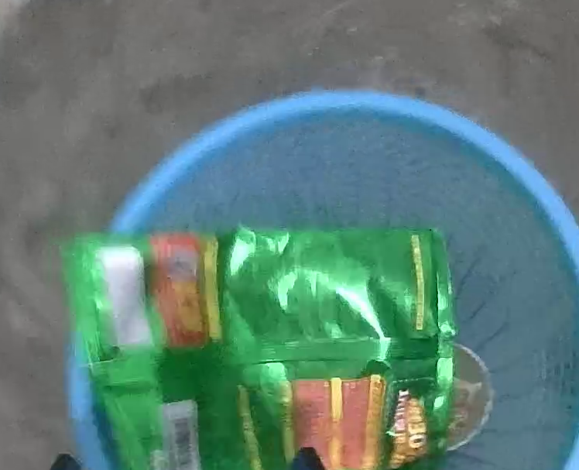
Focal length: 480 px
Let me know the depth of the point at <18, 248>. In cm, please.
56.1 centimetres
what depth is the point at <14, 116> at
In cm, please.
70.3 centimetres
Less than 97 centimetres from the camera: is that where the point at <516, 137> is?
yes
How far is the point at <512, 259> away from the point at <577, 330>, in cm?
6.1 centimetres
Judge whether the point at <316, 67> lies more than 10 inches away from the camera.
yes
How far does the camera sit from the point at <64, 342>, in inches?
18.7 inches
